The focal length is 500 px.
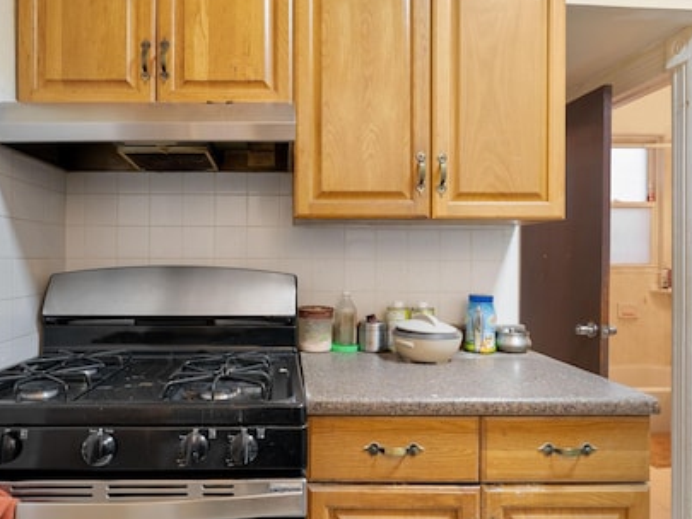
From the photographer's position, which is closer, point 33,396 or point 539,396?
point 33,396

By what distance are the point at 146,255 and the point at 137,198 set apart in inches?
7.8

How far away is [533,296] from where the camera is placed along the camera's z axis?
260 cm

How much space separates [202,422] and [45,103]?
98 centimetres

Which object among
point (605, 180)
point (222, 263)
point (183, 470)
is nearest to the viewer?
point (183, 470)

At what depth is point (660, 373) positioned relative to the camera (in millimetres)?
3884

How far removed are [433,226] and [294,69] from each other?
0.71 metres

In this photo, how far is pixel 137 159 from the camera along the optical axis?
152cm

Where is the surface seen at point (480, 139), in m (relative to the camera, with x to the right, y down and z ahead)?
(0.38, -0.34, 1.51)

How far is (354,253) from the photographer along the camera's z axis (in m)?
1.78

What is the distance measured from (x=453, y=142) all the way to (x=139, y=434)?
1137mm

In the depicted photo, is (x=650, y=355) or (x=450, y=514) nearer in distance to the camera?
(x=450, y=514)

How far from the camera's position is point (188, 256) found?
1685mm

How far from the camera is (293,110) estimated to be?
1302 mm

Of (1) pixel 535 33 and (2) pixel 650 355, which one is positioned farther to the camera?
(2) pixel 650 355

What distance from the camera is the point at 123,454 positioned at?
894mm

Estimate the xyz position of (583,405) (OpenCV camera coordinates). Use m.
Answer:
(0.51, 0.32, 1.15)

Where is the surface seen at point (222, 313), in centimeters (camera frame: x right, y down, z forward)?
(-40, 17, 155)

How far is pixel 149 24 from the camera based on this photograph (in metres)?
1.38

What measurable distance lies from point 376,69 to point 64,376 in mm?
1169

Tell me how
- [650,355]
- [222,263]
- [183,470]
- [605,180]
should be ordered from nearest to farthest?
[183,470] → [222,263] → [605,180] → [650,355]

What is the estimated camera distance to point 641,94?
7.74 ft

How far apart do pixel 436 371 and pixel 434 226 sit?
0.58m
